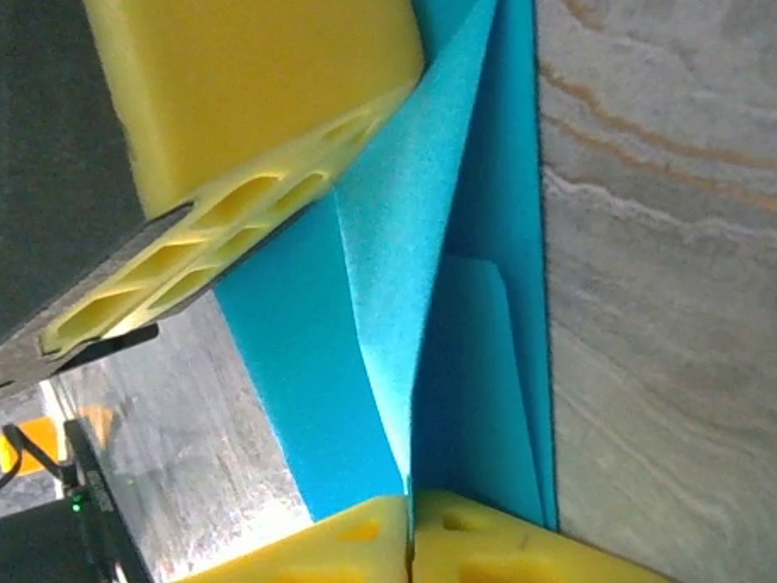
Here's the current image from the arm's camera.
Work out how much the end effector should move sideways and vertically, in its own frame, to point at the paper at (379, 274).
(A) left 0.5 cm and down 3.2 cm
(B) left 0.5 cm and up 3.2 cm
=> B
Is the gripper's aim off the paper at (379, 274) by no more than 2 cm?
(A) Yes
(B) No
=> B
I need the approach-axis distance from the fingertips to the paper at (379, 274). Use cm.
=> 1.6 cm
